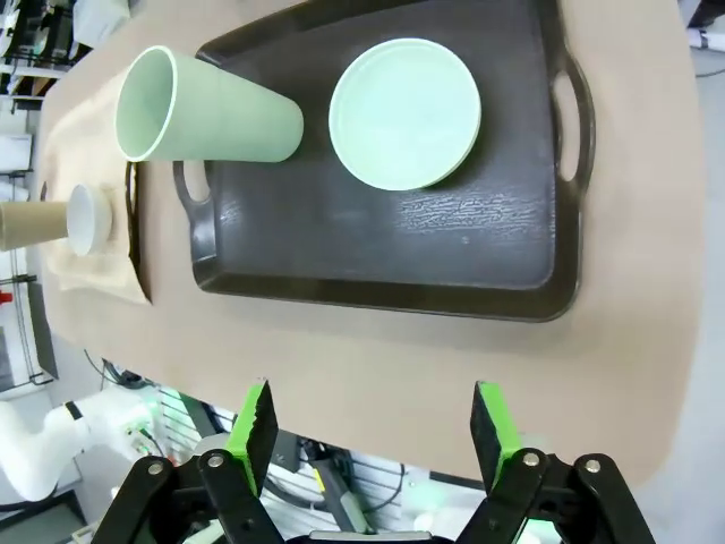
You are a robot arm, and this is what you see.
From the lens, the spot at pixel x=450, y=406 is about 13.8 inches away.
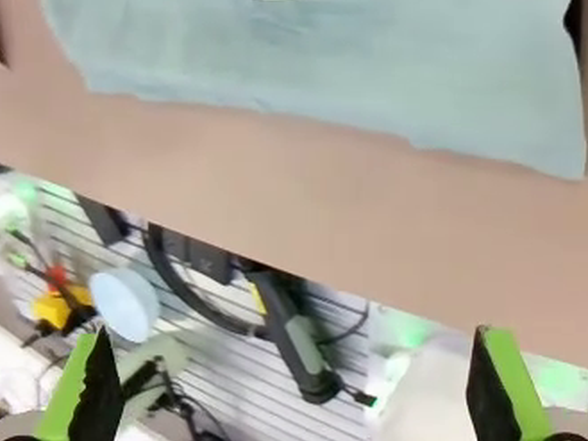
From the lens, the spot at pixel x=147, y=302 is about 34.2 inches away.
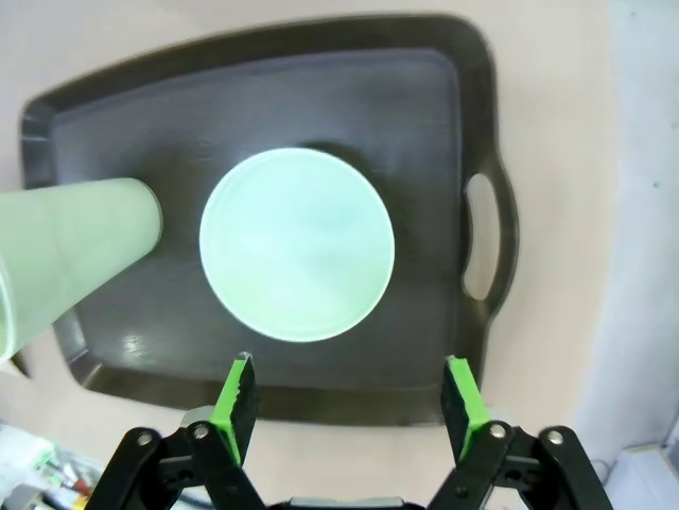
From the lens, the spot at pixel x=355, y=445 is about 12.9 inches away.
